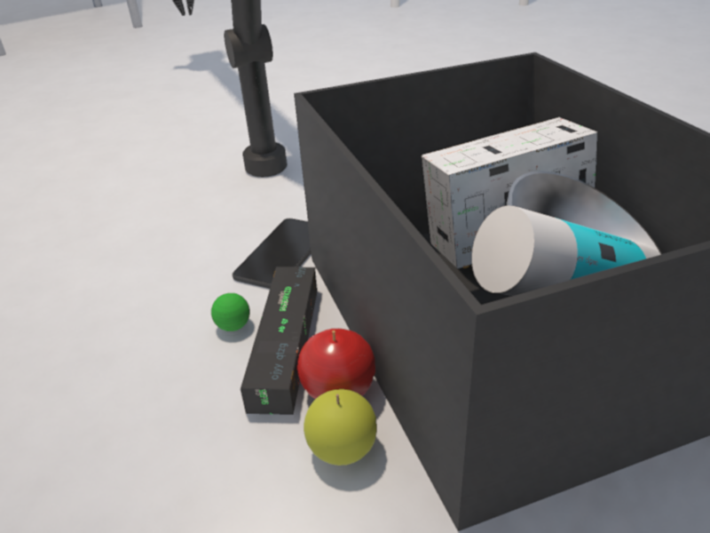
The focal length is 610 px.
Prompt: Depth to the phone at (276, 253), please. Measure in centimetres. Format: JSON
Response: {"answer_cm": 78.9}

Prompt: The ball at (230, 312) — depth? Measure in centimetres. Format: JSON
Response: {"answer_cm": 65.5}

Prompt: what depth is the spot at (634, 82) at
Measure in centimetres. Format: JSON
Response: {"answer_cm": 124.7}

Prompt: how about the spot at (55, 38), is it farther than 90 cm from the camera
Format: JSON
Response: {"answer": true}

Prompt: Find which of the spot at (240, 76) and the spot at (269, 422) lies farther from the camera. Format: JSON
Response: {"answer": "spot at (240, 76)"}

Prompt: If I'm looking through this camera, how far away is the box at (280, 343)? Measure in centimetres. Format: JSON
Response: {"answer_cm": 61.0}

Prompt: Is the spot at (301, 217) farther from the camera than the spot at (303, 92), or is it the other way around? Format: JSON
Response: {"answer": "spot at (301, 217)"}

